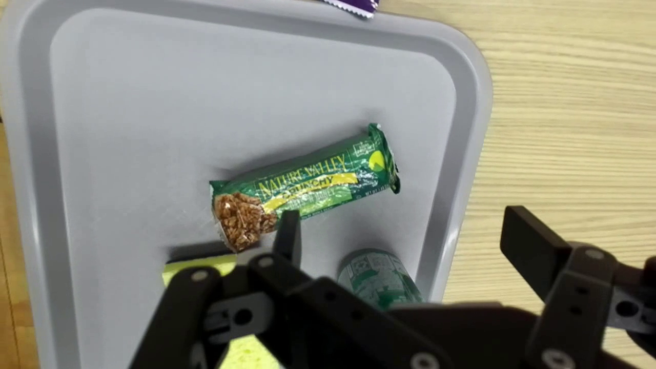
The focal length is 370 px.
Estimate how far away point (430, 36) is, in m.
0.240
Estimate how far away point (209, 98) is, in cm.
24.6
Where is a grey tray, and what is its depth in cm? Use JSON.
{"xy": [128, 128], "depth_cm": 24.6}
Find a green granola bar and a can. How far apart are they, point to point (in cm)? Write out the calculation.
Green granola bar: pixel (312, 180), depth ≈ 24.9 cm
Can: pixel (379, 277), depth ≈ 25.8 cm
Difference across the image ≈ 8.1 cm
Depth difference = 25.8 - 24.9 = 0.9 cm
Straight-line distance = sqrt(difference across the image^2 + depth difference^2) = sqrt(8.1^2 + 0.9^2) = 8.1 cm
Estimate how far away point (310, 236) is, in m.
0.290
